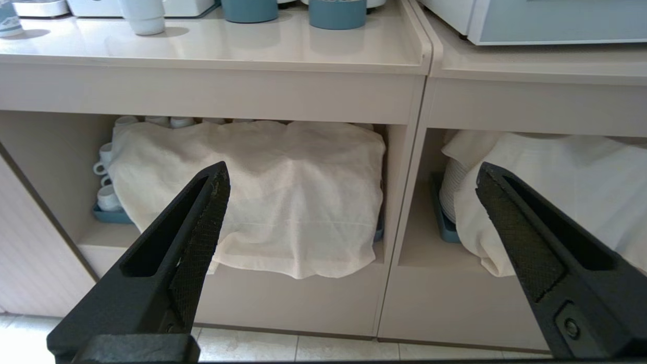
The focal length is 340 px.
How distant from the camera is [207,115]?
0.608 meters

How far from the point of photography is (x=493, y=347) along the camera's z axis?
1.048 meters

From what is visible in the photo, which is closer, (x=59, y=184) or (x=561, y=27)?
(x=561, y=27)

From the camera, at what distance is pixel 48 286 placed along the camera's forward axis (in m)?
1.025

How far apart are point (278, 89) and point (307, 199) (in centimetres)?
32.3

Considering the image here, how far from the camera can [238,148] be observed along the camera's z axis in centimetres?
84.8

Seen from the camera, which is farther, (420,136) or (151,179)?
(151,179)

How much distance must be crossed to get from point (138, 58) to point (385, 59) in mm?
398

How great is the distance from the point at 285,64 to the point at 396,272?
0.567 metres

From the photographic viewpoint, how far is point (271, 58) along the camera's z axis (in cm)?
54.2

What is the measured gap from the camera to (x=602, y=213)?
748 mm

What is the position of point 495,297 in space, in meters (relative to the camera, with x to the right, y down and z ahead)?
(0.450, 0.303, 0.875)

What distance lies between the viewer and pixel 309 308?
0.985 metres

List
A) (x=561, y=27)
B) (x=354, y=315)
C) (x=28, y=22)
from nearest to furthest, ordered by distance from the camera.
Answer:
1. (x=561, y=27)
2. (x=28, y=22)
3. (x=354, y=315)

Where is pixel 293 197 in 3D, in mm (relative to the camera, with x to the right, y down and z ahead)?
(-74, 36, 813)

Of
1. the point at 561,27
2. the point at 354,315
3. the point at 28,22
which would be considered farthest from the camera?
the point at 354,315

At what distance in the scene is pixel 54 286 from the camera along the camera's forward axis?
1020 mm

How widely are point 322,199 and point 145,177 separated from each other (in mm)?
456

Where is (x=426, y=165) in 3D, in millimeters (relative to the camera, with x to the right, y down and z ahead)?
(313, -51, 1032)

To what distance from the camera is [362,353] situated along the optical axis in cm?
104.3

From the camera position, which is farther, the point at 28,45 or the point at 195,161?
the point at 195,161

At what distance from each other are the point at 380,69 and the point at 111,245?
2.676 feet

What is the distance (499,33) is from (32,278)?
4.444 feet
